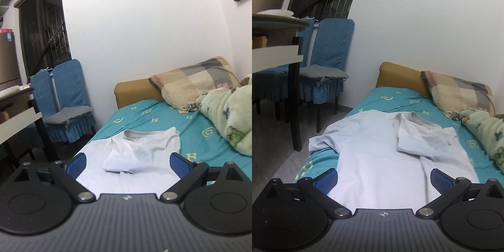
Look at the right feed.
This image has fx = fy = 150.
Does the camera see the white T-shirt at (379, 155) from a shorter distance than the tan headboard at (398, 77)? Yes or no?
yes
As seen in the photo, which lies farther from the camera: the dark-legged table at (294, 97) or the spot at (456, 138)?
the dark-legged table at (294, 97)
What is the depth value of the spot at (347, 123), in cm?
approx. 48.2 cm
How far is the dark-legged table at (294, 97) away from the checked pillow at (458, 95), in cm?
approx. 103.5 cm
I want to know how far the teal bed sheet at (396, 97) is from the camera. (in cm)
approx. 84.5 cm
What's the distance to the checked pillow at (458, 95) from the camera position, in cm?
approx. 88.9 cm
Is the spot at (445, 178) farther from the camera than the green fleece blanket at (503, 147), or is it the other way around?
the green fleece blanket at (503, 147)
